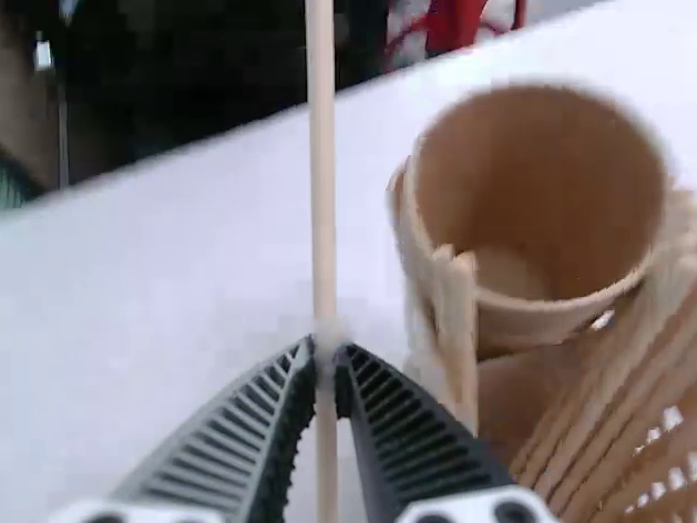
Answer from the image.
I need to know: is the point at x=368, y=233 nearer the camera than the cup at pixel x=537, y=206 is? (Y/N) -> N.
